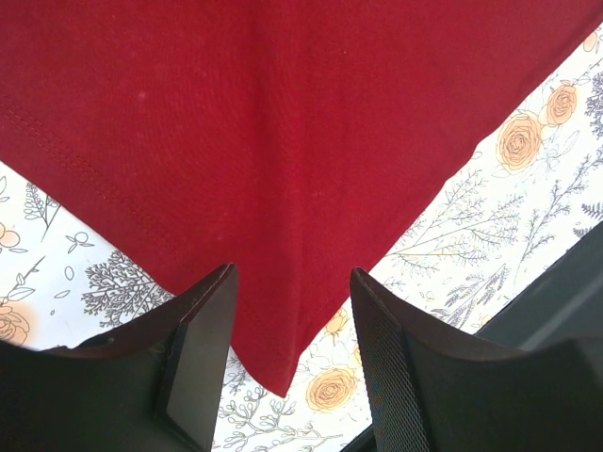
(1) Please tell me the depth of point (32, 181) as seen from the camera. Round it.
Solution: 0.17 metres.
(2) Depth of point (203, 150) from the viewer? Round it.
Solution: 0.19 metres.
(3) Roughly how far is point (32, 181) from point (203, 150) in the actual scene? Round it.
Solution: 0.08 metres.
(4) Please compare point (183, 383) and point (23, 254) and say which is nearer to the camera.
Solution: Point (183, 383).
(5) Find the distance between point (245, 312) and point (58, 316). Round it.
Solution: 0.10 metres.
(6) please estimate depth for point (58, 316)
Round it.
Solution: 0.19 metres.
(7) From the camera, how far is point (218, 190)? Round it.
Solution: 0.19 metres.
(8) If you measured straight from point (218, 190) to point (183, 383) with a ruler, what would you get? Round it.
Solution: 0.13 metres.
